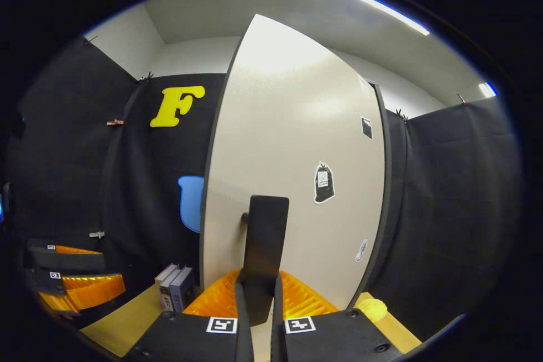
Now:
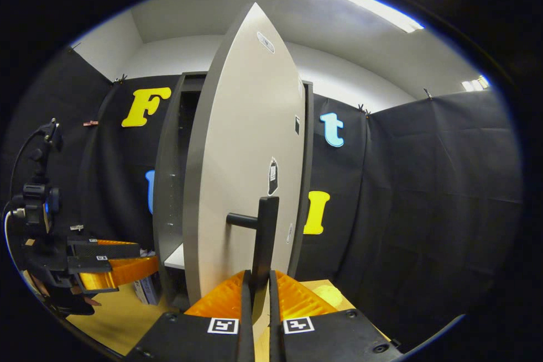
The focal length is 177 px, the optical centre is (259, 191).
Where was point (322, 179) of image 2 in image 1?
hidden
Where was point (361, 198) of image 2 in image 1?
[403, 207]
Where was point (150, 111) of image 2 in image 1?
[183, 111]
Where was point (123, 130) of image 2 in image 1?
[151, 130]
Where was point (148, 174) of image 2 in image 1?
[181, 180]
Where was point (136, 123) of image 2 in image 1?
[167, 123]
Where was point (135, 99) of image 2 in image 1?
[165, 98]
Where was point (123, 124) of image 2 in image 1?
[151, 123]
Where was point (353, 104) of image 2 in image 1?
[391, 109]
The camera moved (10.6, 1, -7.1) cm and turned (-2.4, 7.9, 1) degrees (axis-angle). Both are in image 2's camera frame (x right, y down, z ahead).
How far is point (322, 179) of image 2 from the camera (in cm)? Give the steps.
Same point in image 1: hidden, so can't triangulate
Depth ≈ 98.7 cm
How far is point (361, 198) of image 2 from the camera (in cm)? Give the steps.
Same point in image 1: (403, 207)
Lens distortion: too large to triangulate
Depth ≈ 102.0 cm
